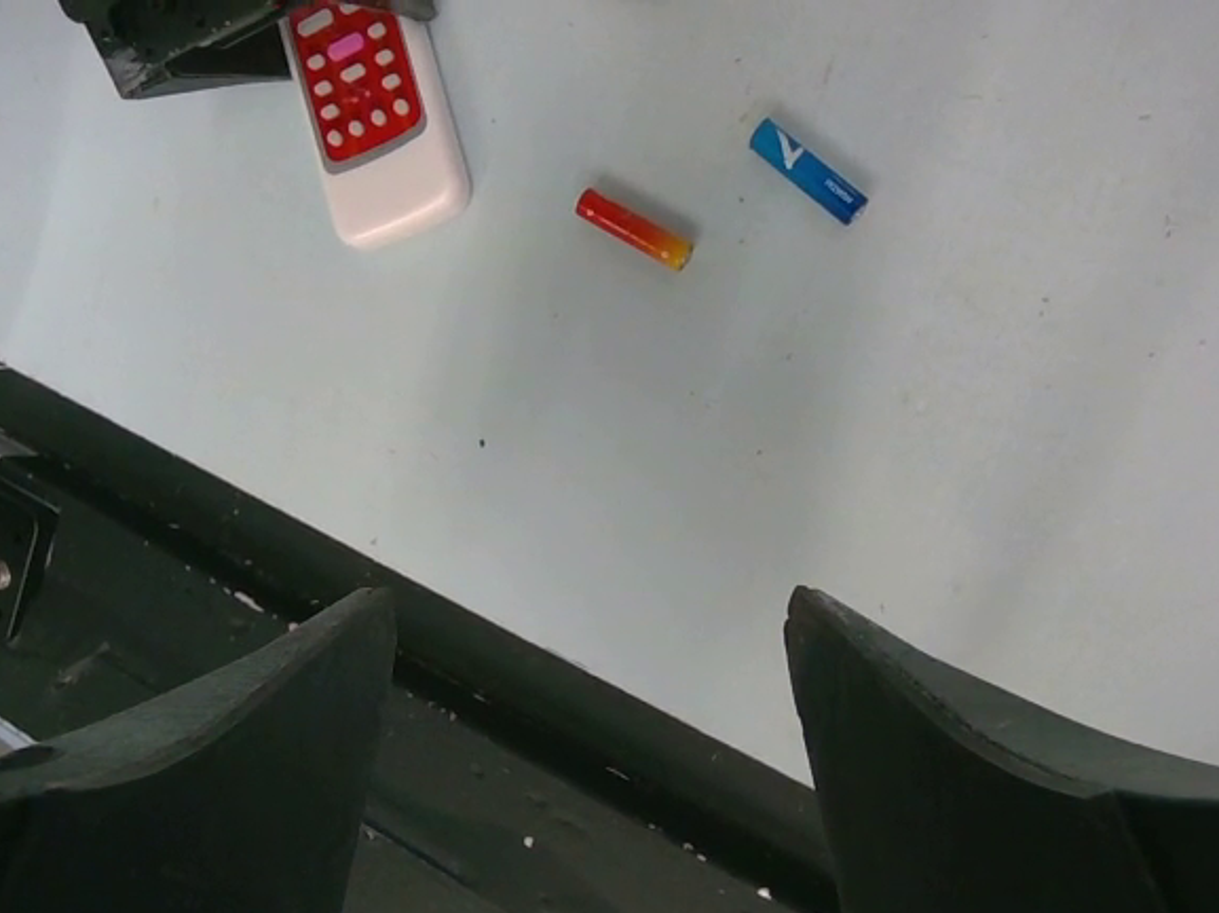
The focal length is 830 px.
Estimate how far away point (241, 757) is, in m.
0.087
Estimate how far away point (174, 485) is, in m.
0.363
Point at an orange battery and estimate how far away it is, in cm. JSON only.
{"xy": [666, 248], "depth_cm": 27.7}
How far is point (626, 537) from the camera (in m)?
0.300
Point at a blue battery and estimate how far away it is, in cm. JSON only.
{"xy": [776, 146], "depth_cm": 26.4}
